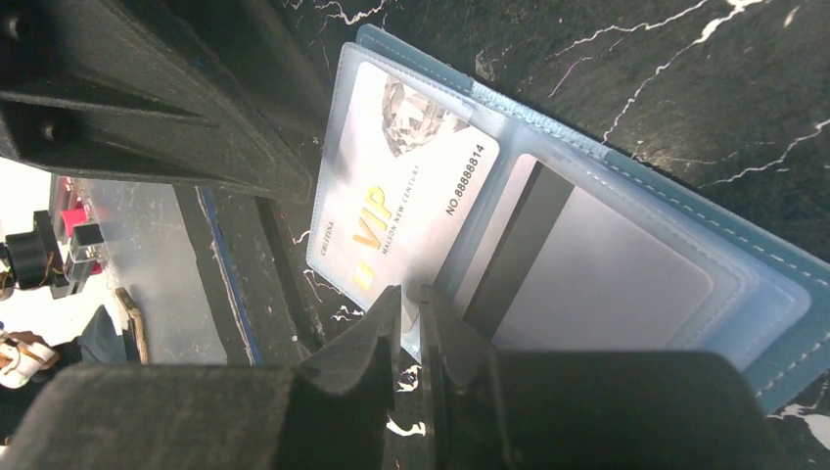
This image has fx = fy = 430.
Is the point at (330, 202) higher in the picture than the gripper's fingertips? Yes.
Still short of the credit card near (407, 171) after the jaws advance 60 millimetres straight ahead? No.
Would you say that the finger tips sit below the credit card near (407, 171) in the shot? Yes.
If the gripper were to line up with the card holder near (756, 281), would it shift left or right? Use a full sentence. To line up with the card holder near (756, 281), the gripper must shift right.
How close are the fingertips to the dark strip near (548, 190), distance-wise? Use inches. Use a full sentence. The Euclidean distance from the gripper fingertips to the dark strip near (548, 190) is 2.4 inches.
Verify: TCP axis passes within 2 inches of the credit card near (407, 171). Yes.
